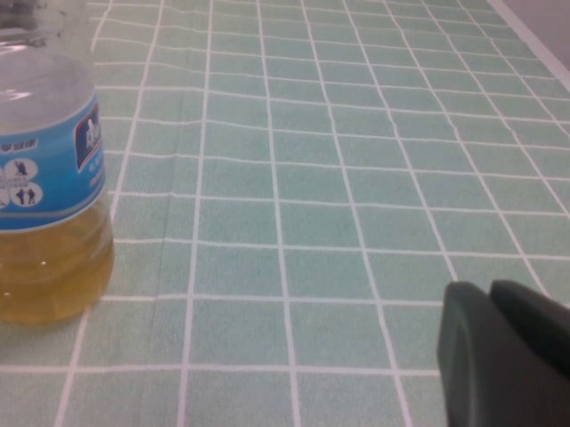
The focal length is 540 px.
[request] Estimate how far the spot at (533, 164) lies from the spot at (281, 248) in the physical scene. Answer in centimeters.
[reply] I'd say 25.4 cm.
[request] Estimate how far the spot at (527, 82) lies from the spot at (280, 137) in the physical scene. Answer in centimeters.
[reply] I'd say 31.8 cm.
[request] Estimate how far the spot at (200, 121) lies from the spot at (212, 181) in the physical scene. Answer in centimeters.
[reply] I'd say 8.3 cm.
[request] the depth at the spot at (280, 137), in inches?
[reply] It's 17.5 in away.
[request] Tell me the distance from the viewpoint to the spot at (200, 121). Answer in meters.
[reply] Roughly 0.447 m from the viewpoint.
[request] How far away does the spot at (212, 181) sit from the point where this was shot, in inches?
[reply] 15.2 in from the camera.
